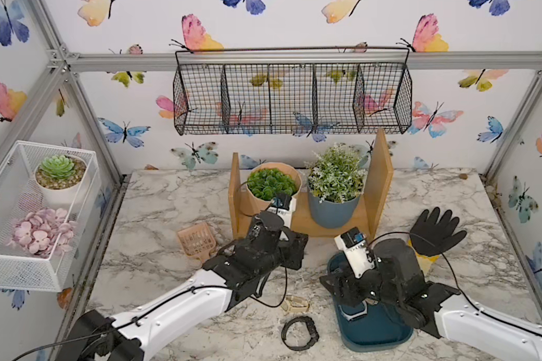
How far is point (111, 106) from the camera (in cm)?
106.4
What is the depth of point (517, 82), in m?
1.022
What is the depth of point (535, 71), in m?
0.979
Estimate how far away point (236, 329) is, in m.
0.923
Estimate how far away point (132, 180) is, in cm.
122.4
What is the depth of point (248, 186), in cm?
93.9
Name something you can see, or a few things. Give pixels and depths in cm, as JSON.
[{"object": "white pot succulent", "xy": [57, 178], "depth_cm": 72.6}, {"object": "pink artificial flowers", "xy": [44, 231], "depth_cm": 63.5}, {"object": "black watch", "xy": [314, 338], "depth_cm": 86.8}]
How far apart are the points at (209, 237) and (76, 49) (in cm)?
56.3
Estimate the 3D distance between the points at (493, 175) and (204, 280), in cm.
103.0
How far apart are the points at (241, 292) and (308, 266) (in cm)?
41.3
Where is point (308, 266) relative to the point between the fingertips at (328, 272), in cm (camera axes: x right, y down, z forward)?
-3.4, 0.6, 16.2
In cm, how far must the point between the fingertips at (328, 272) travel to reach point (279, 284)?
18.2
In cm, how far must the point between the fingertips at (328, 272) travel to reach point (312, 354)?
19.1
